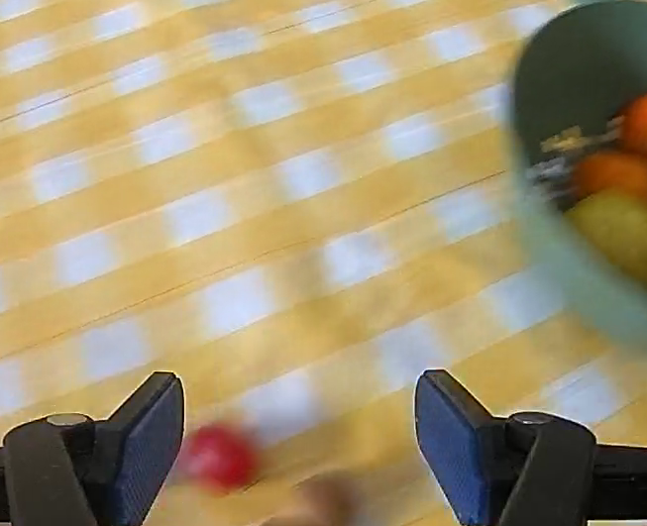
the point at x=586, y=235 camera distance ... 308 mm
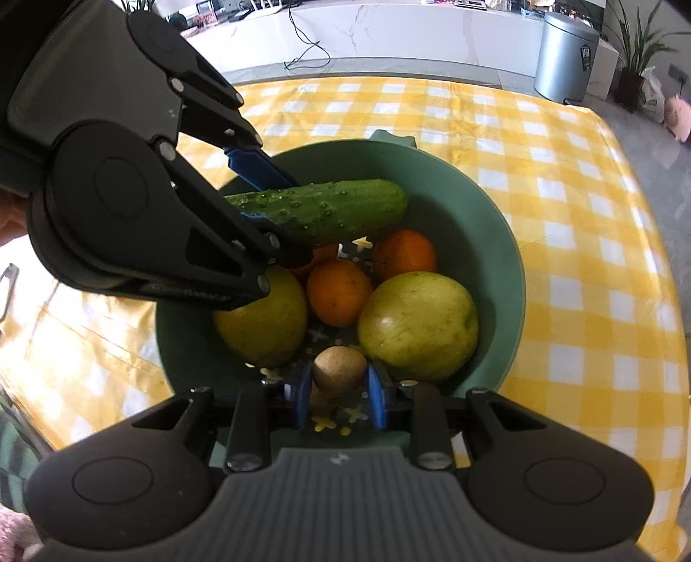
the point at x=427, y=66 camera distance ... 1203 mm
